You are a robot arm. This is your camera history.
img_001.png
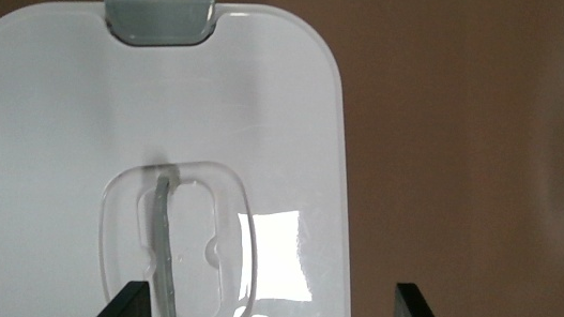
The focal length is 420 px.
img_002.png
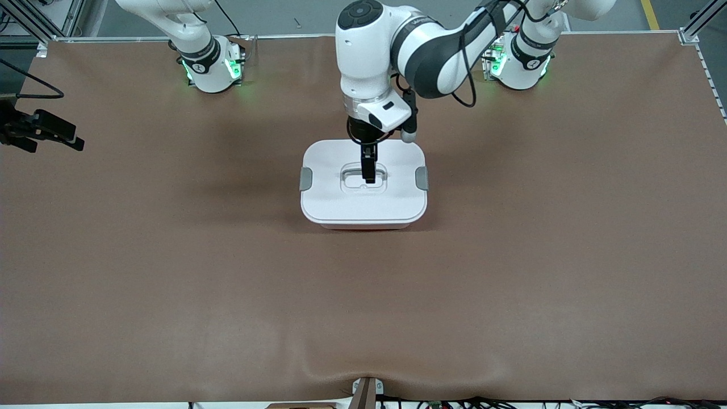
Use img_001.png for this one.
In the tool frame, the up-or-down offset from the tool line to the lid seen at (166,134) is 2.5 in up.
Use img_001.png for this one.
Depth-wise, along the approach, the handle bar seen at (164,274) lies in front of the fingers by 4.1 in.
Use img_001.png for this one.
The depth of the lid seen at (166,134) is 10.5 in.
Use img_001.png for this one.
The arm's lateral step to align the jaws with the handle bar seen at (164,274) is 3.1 in left.
